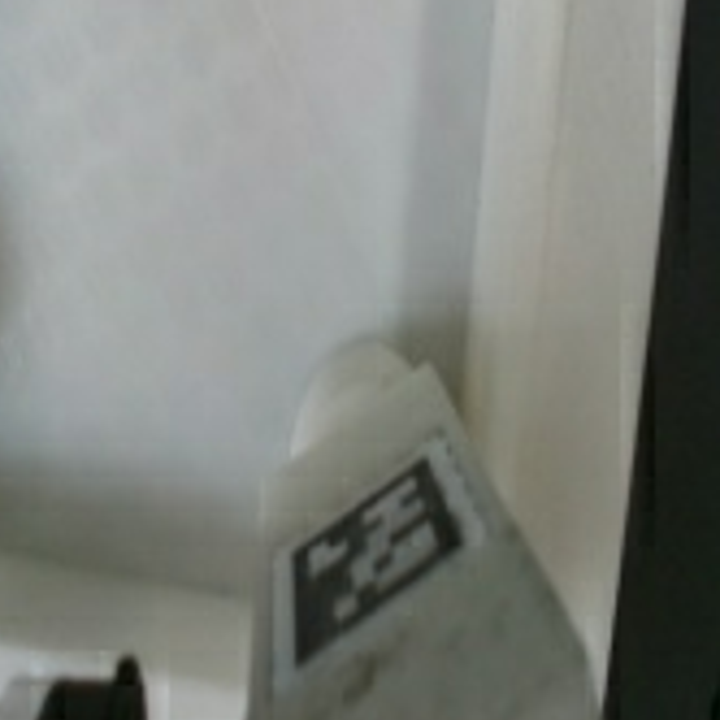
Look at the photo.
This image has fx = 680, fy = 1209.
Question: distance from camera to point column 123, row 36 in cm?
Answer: 13.9cm

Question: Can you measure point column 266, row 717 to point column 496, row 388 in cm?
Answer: 6.4cm

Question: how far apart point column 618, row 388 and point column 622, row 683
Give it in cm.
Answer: 5.6cm

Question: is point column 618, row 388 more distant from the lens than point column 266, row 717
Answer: Yes

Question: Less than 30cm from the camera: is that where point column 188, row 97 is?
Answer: Yes

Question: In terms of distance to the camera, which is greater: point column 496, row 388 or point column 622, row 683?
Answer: Point column 622, row 683

